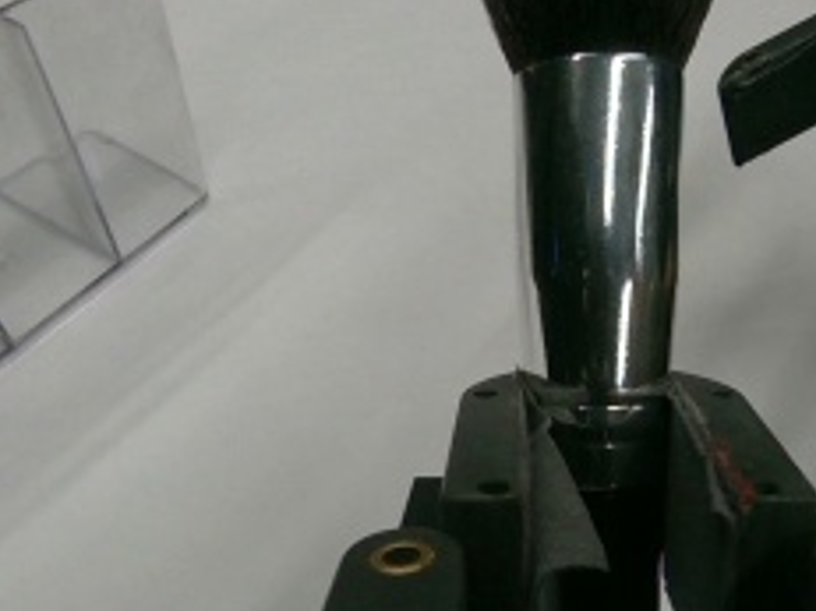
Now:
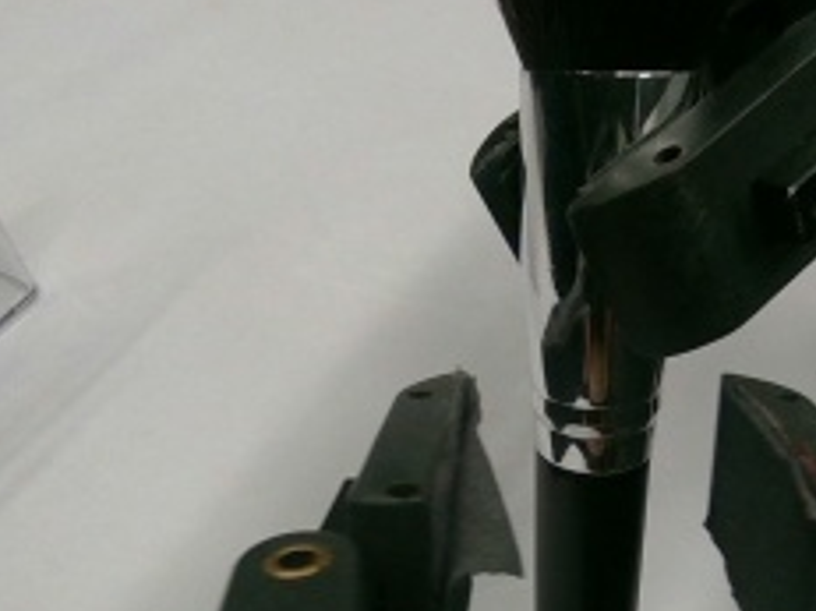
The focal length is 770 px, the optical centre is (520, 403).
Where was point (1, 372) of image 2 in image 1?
[175, 267]
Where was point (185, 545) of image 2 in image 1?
[345, 441]
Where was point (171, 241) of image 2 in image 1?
[325, 166]
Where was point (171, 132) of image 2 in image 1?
[323, 63]
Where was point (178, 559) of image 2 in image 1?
[339, 452]
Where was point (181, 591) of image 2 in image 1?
[343, 480]
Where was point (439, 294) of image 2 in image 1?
hidden
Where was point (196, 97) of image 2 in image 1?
[345, 32]
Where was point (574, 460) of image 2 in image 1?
moved
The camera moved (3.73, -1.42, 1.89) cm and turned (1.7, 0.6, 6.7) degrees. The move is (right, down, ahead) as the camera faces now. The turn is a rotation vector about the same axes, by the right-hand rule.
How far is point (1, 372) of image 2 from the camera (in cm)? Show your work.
Same point in image 1: (175, 267)
Lens distortion: small
Corrected for the turn = (175, 267) rotated by (-1.7, -0.6, -6.7) degrees = (154, 331)
Disparity in x = 154 − 1 = 153 px
Pixels from centre = 154 − 520 = -366 px
Depth = (focal length × move right − pixels from centre × move ahead) / disparity = (770 × 3.73 − (-366) × 1.89) / 153 = (2872.1 − (-691.74)) / 153 = 3563.84 / 153 = 23.3 cm
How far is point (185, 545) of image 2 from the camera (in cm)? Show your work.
Same point in image 1: (345, 441)
Lens distortion: small
Corrected for the turn = (345, 441) rotated by (-1.7, -0.6, -6.7) degrees = (343, 485)
Disparity in x = 343 − 185 = 158 px
Pixels from centre = 343 − 520 = -177 px
Depth = (focal length × move right − pixels from centre × move ahead) / disparity = (770 × 3.73 − (-177) × 1.89) / 158 = (2872.1 − (-334.53)) / 158 = 3206.63 / 158 = 20.3 cm
